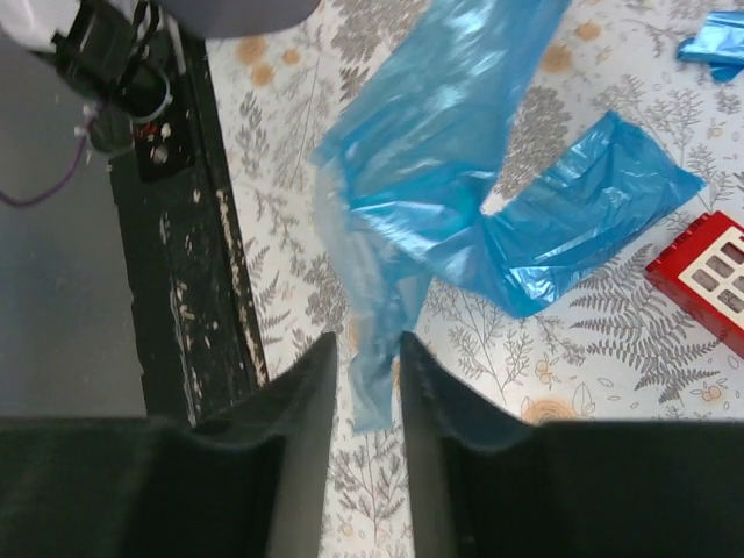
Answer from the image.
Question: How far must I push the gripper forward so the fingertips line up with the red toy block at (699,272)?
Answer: Still 141 mm.

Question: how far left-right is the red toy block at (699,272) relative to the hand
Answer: Approximately 242 mm right.

